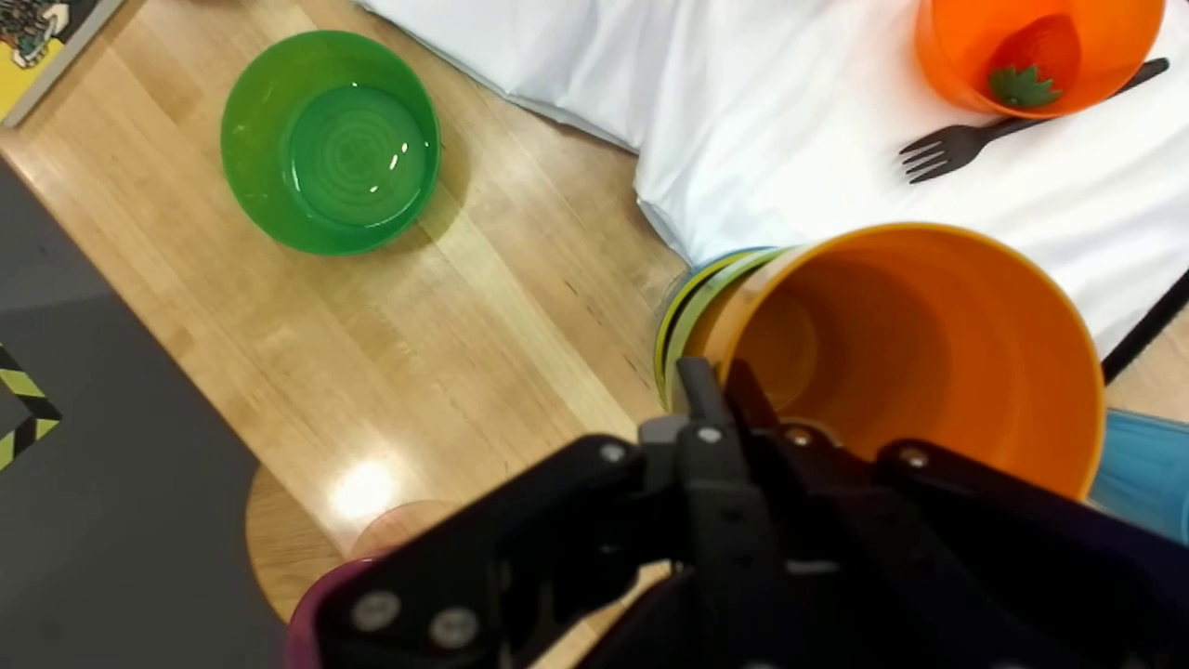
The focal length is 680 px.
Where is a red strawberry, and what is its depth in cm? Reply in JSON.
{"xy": [1043, 57], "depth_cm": 35.7}
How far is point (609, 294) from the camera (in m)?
0.42
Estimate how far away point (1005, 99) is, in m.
0.38
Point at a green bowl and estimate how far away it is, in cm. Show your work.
Location: (254, 153)
Endpoints: (240, 204), (421, 83)
Apparent span = sqrt((421 - 240)^2 + (204 - 83)^2) = 218 px
True span ≈ 12.1 cm
Distance from the camera = focal length * true span / apparent span = 680 * 12.1 / 218 = 37.7 cm
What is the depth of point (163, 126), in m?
0.42
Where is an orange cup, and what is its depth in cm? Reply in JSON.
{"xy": [938, 354], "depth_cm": 21.3}
